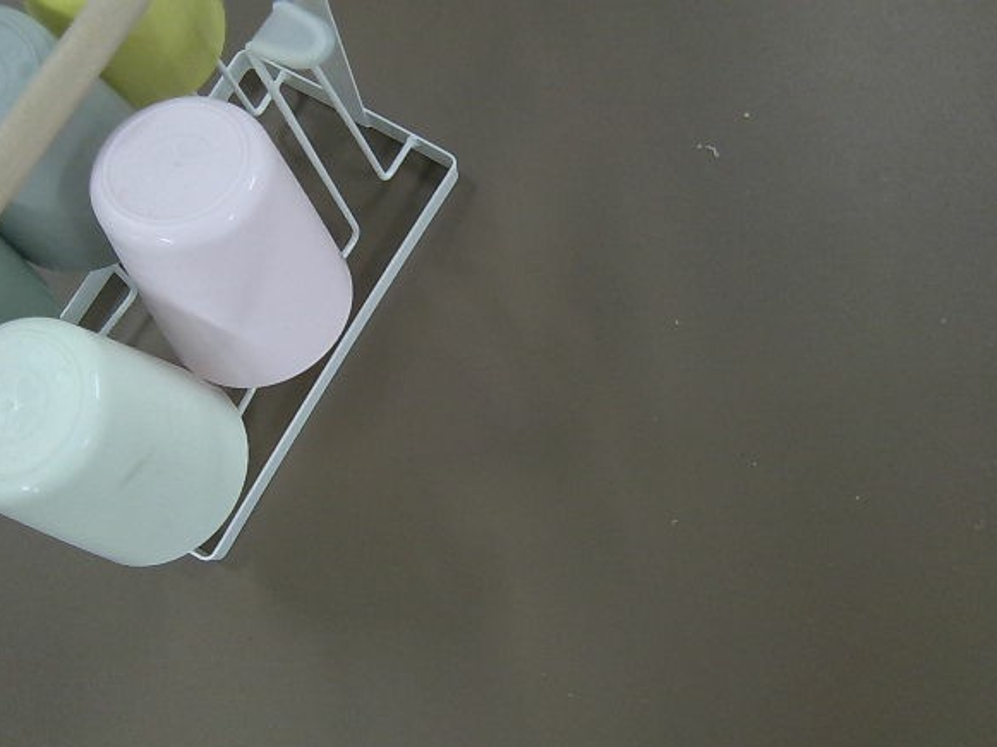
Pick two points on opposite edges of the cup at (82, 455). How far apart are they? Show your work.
Physical size ≈ 6.2 cm
Edge pixels: (51, 534), (126, 348)
Size in the image = √((126 − 51)² + (534 − 348)²) = 201 px
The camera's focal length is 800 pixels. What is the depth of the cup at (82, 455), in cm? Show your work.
Depth = focal length × physical size / size in the image = 800 × 6.2 / 201 = 24.7 cm
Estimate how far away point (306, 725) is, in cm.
36.2
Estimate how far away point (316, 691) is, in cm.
36.4
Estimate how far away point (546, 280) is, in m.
0.394
